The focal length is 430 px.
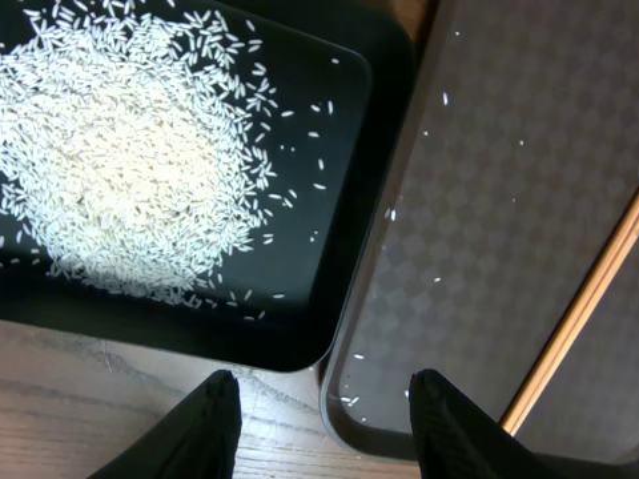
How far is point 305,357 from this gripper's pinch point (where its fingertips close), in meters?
0.15

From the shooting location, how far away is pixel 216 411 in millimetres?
76

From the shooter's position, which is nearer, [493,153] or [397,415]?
[493,153]

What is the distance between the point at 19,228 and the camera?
22.9 centimetres

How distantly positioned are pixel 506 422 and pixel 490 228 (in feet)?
0.47

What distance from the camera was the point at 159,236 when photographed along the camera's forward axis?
0.24m

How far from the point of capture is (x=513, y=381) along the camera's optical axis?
0.991ft

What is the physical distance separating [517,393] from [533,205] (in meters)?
0.14

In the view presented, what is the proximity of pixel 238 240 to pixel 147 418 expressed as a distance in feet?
0.41

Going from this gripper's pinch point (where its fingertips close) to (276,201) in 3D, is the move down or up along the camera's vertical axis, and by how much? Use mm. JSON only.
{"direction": "up", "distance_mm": 56}

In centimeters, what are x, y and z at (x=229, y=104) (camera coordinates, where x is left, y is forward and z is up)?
(4.8, 23.3, 7.3)

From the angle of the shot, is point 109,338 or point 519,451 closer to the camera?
point 519,451

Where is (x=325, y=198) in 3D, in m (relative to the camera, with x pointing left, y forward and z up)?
(-0.004, 0.253, 0.024)

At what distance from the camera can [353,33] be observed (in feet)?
0.74

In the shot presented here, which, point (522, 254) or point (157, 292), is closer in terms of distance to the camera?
point (157, 292)

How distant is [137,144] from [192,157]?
28 mm

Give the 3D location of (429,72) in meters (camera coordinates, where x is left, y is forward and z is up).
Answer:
(-0.063, 0.246, 0.095)

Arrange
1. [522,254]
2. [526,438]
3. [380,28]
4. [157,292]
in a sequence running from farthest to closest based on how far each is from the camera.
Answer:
[526,438] → [522,254] → [157,292] → [380,28]

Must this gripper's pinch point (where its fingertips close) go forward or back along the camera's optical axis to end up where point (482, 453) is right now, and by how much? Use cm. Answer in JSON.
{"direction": "back", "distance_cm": 3.6}

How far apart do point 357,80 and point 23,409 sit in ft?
0.89

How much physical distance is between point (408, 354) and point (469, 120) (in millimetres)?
152

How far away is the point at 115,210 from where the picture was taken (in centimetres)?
23.3

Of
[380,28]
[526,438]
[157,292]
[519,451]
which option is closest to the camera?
[519,451]

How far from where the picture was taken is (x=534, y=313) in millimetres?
293

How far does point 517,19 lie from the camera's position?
0.817 ft

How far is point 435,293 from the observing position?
10.93 inches

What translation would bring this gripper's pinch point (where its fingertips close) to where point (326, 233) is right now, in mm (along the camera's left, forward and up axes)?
(-5, 162, 37)
